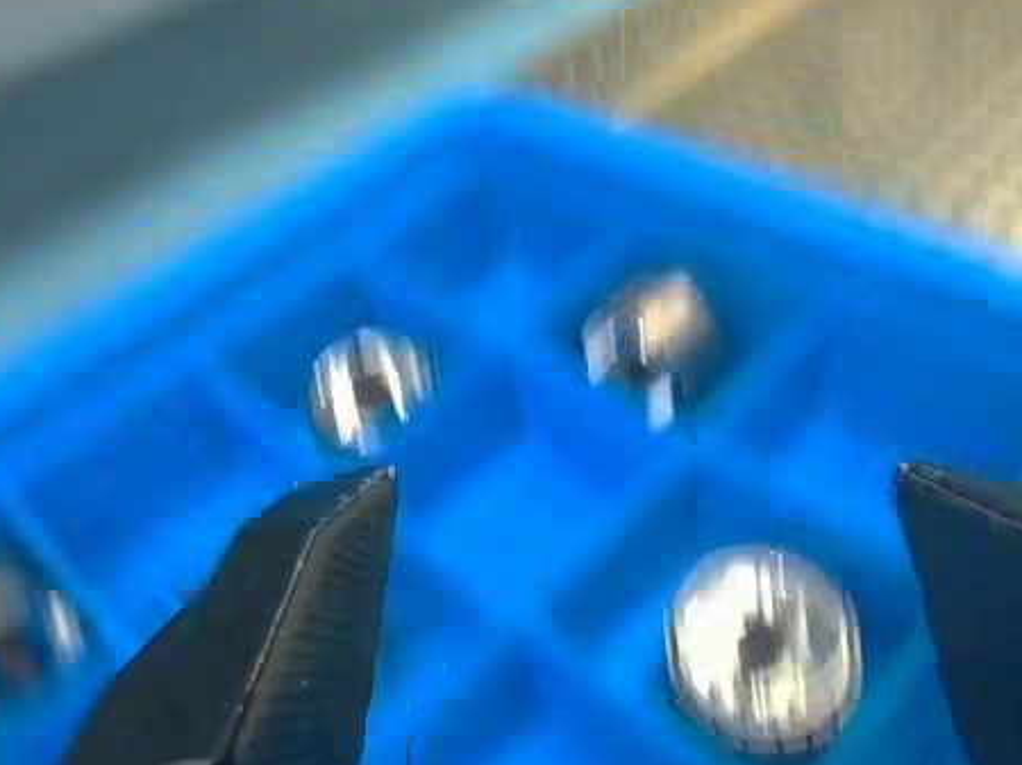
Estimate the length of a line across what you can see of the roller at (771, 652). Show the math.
Real size ~ 3.4 cm
Edges: (664, 652), (859, 652)
Size in pixels = 859 - 664 = 195 px
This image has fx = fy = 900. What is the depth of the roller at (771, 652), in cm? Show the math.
Distance from the camera = focal length * real size / size in pixels = 900 * 3.4 / 195 = 15.7 cm
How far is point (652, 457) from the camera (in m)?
0.19
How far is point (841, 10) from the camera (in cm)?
37.8
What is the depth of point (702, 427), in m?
0.19
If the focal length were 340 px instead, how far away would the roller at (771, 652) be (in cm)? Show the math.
Distance from the camera = focal length * real size / size in pixels = 340 * 3.4 / 195 = 5.9 cm
